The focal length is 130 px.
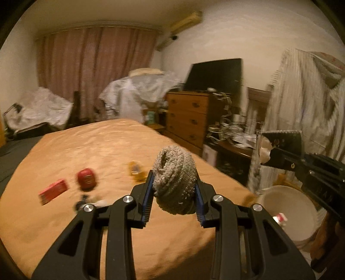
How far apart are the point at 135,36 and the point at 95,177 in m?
2.94

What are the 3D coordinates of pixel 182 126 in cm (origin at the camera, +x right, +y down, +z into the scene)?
(10.3, -20.8, 163.9)

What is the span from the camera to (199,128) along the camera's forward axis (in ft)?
4.53

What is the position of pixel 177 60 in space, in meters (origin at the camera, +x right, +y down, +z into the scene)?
(0.066, -1.510, 2.103)

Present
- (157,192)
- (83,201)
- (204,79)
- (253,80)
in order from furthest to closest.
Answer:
(204,79), (253,80), (83,201), (157,192)

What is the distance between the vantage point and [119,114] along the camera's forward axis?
1877 millimetres

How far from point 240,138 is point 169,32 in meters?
2.60

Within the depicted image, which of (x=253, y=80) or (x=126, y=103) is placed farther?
(x=126, y=103)

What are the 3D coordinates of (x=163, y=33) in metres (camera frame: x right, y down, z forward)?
(-0.238, -2.486, 2.239)

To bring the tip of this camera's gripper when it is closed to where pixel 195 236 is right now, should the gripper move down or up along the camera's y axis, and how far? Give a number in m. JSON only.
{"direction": "down", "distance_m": 0.182}

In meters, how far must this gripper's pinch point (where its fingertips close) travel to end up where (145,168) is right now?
0.41

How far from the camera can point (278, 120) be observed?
0.63 meters

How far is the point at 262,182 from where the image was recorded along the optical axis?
70.2cm

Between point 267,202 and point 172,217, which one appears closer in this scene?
point 172,217

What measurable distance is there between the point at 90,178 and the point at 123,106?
168.4cm

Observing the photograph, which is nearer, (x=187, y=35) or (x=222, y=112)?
(x=222, y=112)

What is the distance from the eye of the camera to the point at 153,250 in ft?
0.69

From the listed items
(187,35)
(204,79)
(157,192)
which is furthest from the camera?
(187,35)

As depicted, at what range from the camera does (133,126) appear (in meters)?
1.09

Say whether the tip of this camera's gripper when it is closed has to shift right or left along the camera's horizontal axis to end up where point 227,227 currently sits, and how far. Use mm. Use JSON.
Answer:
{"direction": "right", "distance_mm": 26}

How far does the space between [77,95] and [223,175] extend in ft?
7.99

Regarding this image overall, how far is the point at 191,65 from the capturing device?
6.099ft

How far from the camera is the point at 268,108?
2.394 ft

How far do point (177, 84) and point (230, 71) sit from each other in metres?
0.93

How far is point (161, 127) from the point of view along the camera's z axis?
6.659 ft

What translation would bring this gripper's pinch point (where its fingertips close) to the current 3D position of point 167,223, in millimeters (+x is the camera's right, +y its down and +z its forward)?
(-17, 163, 149)

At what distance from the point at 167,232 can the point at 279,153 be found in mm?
278
